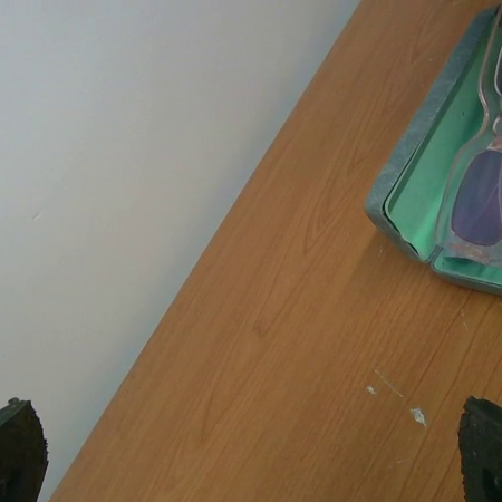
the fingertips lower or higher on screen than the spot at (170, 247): Lower.
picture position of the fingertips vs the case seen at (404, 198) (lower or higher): Lower.
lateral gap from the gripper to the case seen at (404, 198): 9cm right.
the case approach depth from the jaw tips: 18cm.
